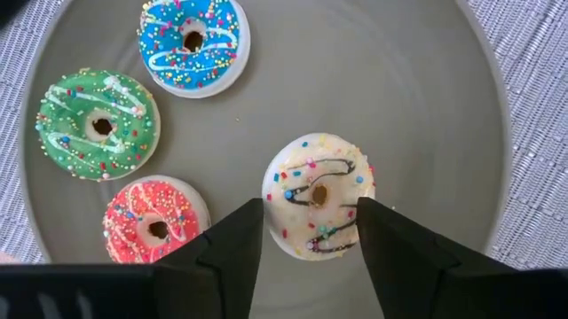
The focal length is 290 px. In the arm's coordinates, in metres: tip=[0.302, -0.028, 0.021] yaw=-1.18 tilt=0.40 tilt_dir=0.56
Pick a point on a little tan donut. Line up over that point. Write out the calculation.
Little tan donut: at (318, 176)
Going straight down, the gripper lands at: (312, 212)
Gap right in the picture ≈ 0.003 m
Gap up in the picture ≈ 0.014 m
Picture right, in the arm's axes = (cos(yaw), sin(yaw)) = (cos(-1.18), sin(-1.18)) = (0.381, -0.925)
Picture up, in the arm's axes = (-sin(yaw), cos(yaw)) = (0.925, 0.381)
Move = gap right * picture right + gap up * picture up = 0.003 * (0.381, -0.925) + 0.014 * (0.925, 0.381) = (0.014, 0.003) m
Goal = tip + move = (0.302, -0.028) + (0.014, 0.003) = (0.316, -0.025) m
Distance to move = sqrt(0.014^2 + 0.003^2) = 0.014 m
Lined up already (within 0.02 m)? 0.014 < 0.02, so yes
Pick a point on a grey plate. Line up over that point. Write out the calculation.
Grey plate: at (369, 71)
Going straight down, the gripper lands at: (312, 212)
Gap right in the picture ≈ 0.026 m
Gap up in the picture ≈ 0.061 m
Picture right, in the arm's axes = (cos(yaw), sin(yaw)) = (cos(-1.18), sin(-1.18)) = (0.381, -0.925)
Picture up, in the arm's axes = (-sin(yaw), cos(yaw)) = (0.925, 0.381)
Move = gap right * picture right + gap up * picture up = 0.026 * (0.381, -0.925) + 0.061 * (0.925, 0.381) = (0.066, -0.001) m
Goal = tip + move = (0.302, -0.028) + (0.066, -0.001) = (0.368, -0.029) m
Distance to move = sqrt(0.066^2 + (-0.001)^2) = 0.066 m
Lined up already (within 0.02 m)? 0.066 >= 0.02, so no
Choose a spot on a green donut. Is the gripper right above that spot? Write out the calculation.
Green donut: at (98, 124)
Going straight down, the gripper lands at: (312, 212)
Gap right in the picture ≈ -0.096 m
Gap up in the picture ≈ 0.038 m
Picture right, in the arm's axes = (cos(yaw), sin(yaw)) = (cos(-1.18), sin(-1.18)) = (0.381, -0.925)
Picture up, in the arm's axes = (-sin(yaw), cos(yaw)) = (0.925, 0.381)
Move = gap right * picture right + gap up * picture up = -0.096 * (0.381, -0.925) + 0.038 * (0.925, 0.381) = (-0.001, 0.103) m
Goal = tip + move = (0.302, -0.028) + (-0.001, 0.103) = (0.301, 0.075) m
Distance to move = sqrt((-0.001)^2 + 0.103^2) = 0.103 m
Lined up (within 0.02 m)? 0.103 >= 0.02, so no
